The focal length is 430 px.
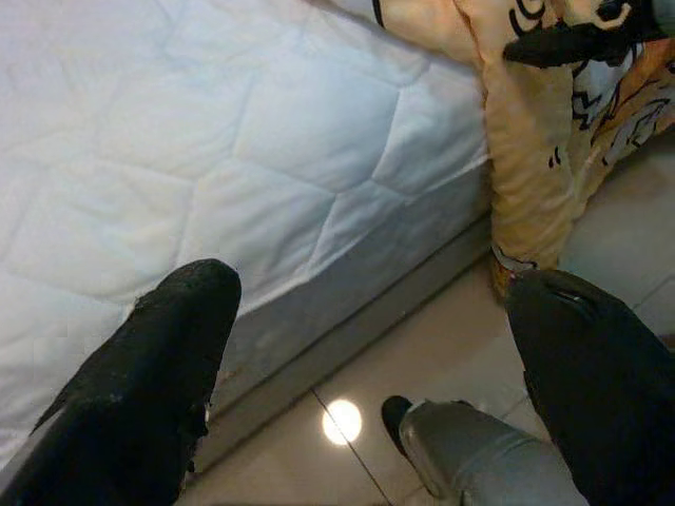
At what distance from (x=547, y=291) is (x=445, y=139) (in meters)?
0.358

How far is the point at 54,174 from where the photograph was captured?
0.360m

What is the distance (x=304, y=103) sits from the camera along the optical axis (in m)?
0.372

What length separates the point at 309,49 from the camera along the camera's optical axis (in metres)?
0.383

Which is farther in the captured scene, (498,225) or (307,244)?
(498,225)

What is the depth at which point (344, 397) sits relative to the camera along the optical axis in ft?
2.722

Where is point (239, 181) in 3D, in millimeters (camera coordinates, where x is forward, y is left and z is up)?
(363, 84, 62)

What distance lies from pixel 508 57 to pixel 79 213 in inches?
14.64

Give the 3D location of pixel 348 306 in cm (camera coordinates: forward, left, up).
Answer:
(59.4, -1.2, -6.9)

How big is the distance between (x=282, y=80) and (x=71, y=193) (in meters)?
0.199

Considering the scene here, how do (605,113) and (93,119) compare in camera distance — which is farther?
(605,113)

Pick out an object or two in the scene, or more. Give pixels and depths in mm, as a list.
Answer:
- tiles [343,420]: 812 mm

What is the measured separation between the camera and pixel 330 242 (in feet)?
1.368

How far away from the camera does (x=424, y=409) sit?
1.516 feet

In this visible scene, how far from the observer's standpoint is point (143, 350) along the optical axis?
6.5 centimetres

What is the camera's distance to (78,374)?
0.207 ft

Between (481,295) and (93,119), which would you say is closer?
(93,119)

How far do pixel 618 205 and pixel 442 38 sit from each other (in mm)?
754
